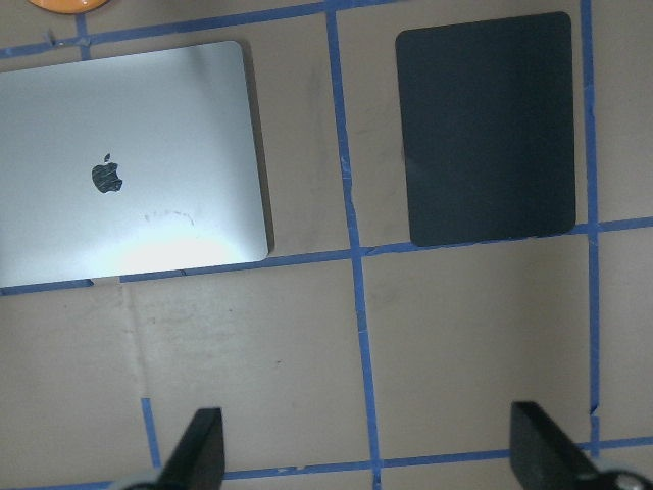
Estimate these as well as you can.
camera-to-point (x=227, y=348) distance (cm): 51
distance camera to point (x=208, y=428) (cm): 13
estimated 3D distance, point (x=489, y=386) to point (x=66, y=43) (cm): 55
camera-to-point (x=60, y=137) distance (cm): 47
